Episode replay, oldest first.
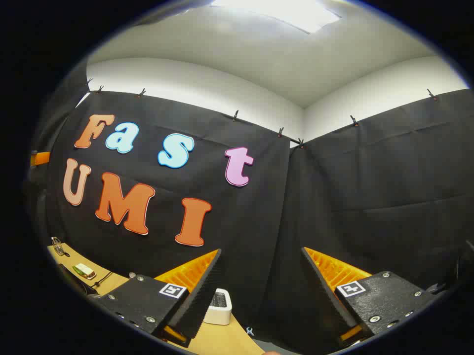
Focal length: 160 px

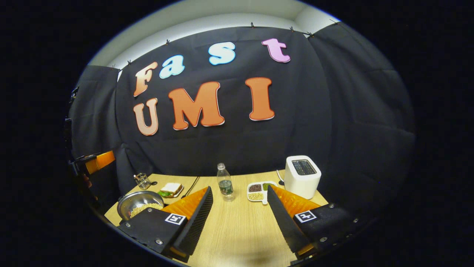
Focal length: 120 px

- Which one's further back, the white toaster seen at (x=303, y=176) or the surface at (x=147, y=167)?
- the surface at (x=147, y=167)
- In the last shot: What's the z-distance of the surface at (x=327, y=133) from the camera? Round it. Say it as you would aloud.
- seventy centimetres
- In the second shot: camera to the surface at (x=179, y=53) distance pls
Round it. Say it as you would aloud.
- sixty-two centimetres
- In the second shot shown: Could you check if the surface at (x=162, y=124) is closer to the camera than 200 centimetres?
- yes
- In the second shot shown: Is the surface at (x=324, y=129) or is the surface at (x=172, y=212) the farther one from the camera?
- the surface at (x=324, y=129)
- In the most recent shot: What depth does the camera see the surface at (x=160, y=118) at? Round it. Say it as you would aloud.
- seventy-two centimetres
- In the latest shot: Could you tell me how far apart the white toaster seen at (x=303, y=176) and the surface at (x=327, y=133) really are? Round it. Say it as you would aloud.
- fifty-seven centimetres
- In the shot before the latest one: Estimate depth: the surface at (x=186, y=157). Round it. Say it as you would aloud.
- ninety-eight centimetres
